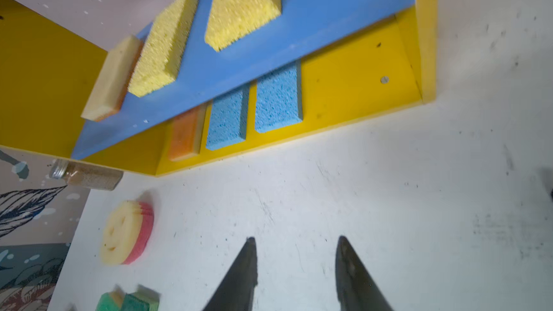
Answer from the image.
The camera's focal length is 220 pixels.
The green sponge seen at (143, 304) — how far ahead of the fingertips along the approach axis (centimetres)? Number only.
11.2
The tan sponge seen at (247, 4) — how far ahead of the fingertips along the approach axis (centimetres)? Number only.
14.3
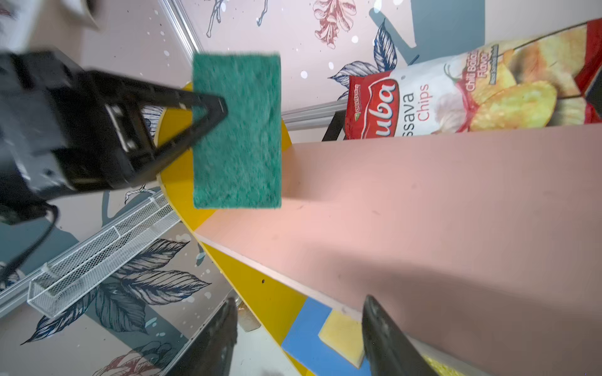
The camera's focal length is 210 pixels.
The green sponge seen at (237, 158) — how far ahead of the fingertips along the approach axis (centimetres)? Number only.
9.6
